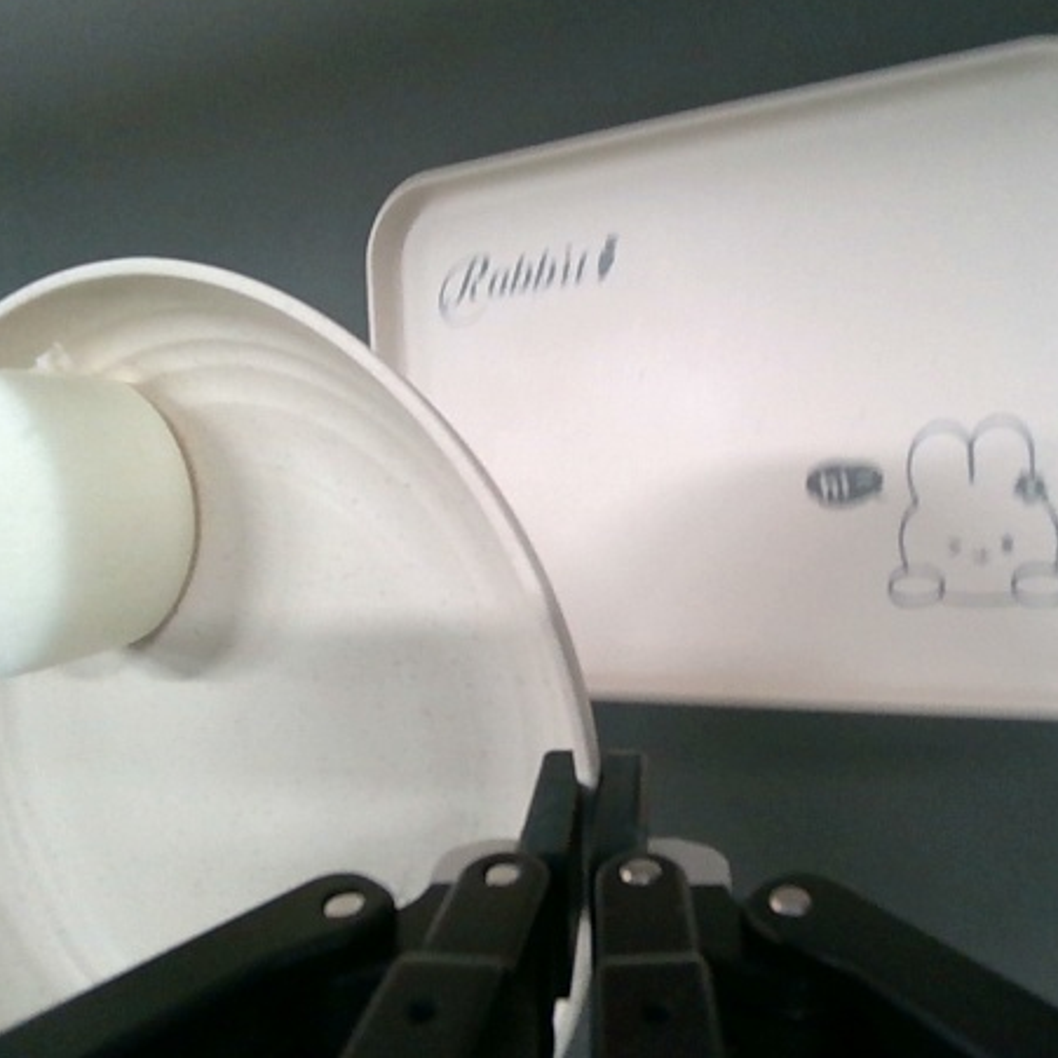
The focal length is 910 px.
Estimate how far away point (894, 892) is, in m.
0.322
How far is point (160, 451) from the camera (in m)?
0.176
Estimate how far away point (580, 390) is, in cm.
36.3
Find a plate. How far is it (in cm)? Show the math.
Location: (798, 364)
Edge pixels: (753, 102), (785, 704)
Size in the image = √((785 - 753)² + (704 - 102)²) = 603 px
Real size ≈ 22.3 cm
Depth = focal length × real size / size in the image = 910 × 22.3 / 603 = 33.7 cm
